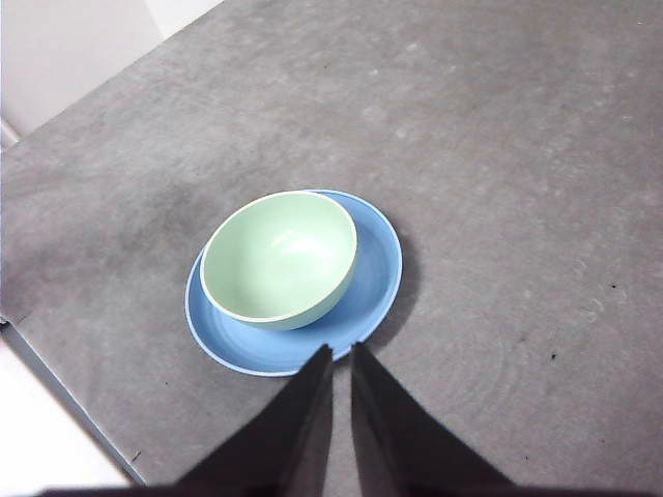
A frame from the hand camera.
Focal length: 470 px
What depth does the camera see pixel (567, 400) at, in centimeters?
33.1 centimeters

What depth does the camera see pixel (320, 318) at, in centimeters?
40.5 centimeters

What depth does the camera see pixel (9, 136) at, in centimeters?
129.9 centimeters

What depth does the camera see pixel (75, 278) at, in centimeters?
50.6 centimeters

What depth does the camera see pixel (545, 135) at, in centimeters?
49.4 centimeters

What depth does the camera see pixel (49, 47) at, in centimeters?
126.8 centimeters

